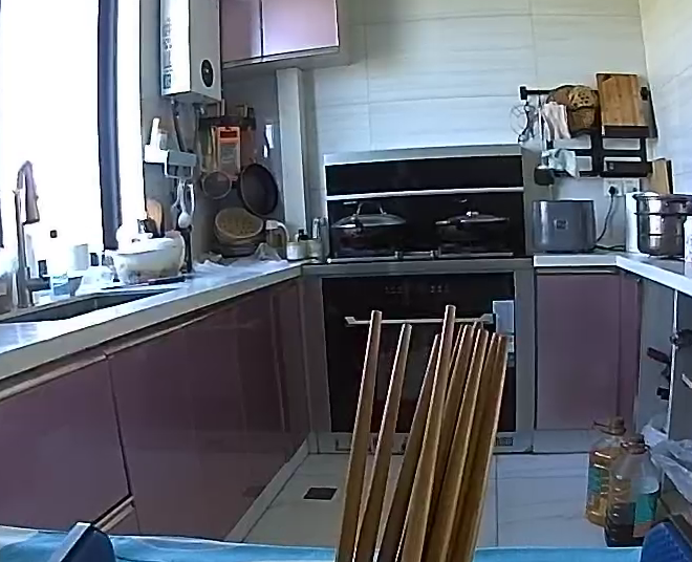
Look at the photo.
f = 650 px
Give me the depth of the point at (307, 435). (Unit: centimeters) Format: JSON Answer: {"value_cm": 251.2}
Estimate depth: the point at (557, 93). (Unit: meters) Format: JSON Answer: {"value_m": 2.656}
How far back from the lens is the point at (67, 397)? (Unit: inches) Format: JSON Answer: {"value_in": 40.8}
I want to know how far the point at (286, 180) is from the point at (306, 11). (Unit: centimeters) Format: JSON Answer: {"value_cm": 78.8}
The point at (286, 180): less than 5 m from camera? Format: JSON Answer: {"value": true}
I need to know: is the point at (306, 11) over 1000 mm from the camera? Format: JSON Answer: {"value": true}
